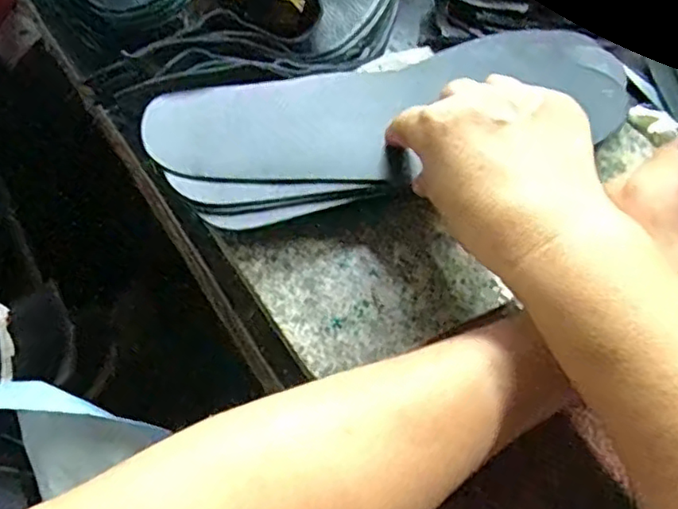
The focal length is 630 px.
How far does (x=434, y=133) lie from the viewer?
0.280 m

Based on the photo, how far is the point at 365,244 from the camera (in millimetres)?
373

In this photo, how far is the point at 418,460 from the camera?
23.5 cm

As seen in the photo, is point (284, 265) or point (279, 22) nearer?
point (284, 265)

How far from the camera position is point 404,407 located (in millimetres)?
243

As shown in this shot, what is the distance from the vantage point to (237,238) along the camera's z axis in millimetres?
373

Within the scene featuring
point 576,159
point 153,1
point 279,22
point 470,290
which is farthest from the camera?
point 279,22

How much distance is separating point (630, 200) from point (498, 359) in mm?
97

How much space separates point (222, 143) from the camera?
37.1 cm

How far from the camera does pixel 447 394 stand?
0.811 feet

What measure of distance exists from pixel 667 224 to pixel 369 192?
160 mm

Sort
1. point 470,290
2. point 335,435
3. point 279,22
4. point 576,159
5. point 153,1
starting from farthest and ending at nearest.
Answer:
point 279,22, point 153,1, point 470,290, point 576,159, point 335,435

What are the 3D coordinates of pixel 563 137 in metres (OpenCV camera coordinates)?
(0.095, -0.050, 0.269)

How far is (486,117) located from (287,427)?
156 millimetres

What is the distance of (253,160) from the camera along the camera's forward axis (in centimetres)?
36.7

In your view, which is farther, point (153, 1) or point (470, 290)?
point (153, 1)

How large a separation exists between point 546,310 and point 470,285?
12.0 centimetres

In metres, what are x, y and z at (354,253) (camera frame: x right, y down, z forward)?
(0.009, -0.001, 0.370)

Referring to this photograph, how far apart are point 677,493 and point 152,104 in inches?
12.88

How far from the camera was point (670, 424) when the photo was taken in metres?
0.205

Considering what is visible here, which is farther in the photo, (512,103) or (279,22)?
(279,22)

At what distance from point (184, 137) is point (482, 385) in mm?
226

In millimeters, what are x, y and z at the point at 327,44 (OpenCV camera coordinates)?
(-9, -151, 455)
